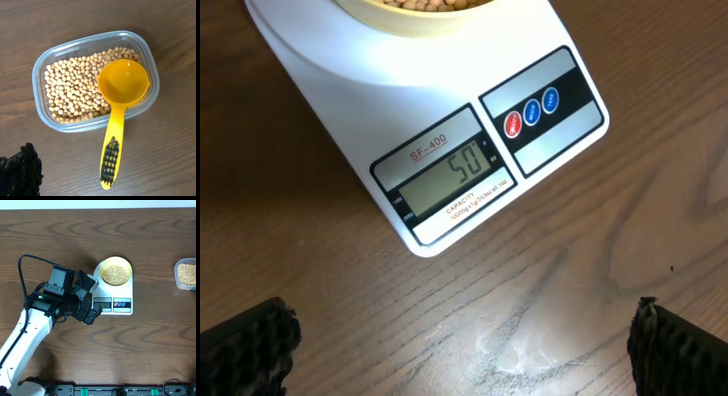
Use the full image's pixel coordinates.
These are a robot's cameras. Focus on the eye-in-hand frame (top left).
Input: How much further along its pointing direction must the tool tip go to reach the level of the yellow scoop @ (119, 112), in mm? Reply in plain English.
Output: The forward offset of the yellow scoop @ (119, 112) from the gripper's fingertips along the gripper's pointing direction is 127 millimetres.
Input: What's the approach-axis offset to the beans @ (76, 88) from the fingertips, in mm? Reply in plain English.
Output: For the fingertips to be even with the beans @ (76, 88), the arm must advance 175 millimetres.
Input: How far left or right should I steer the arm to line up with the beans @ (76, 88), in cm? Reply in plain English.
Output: In the left-right direction, the beans @ (76, 88) is displaced from the claw by 7.3 centimetres left.
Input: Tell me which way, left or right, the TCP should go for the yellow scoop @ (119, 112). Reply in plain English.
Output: Aligning the TCP with the yellow scoop @ (119, 112) requires a shift to the left.
